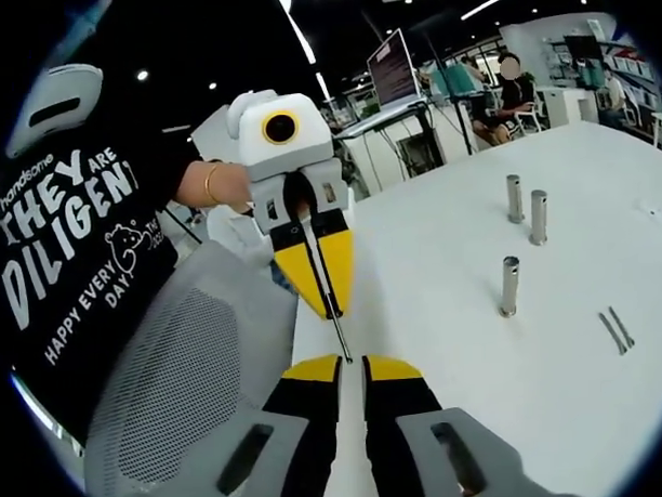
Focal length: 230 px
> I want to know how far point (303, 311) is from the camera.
31.5 cm
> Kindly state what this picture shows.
The picture shows two grippers working with small metal parts at a white table in an office.
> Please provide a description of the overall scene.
Two grippers with yellow and black fingertips meet above a white table, with a thin metal piece held by the farther one. Several silver metal pins rest on the table, and a person in a black printed shirt is at the left. An office with desks, a monitor and seated people is visible in the background.
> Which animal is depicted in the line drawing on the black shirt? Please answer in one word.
Bear
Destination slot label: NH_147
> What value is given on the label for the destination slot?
NH_147
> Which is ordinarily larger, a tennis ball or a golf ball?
A tennis ball is ordinarily larger than a golf ball.
